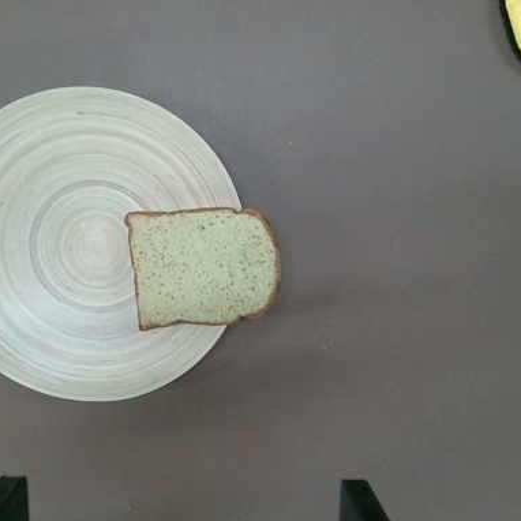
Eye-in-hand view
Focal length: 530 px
- If the camera pans right, will the plate at [38, 188] drift toward the middle of the frame?
= no
- Sorting detections by x descending, would the plate at [38, 188] come before or after an object sitting exactly at the image centre?
= after
